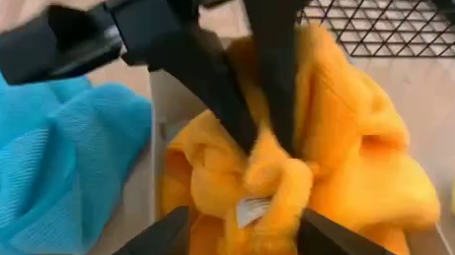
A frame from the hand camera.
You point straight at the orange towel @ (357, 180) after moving 46 millimeters right and 5 millimeters up.
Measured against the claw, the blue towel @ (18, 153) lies left.
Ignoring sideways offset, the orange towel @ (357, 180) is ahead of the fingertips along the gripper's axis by 21 millimeters.
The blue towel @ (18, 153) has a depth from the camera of 178 millimeters.
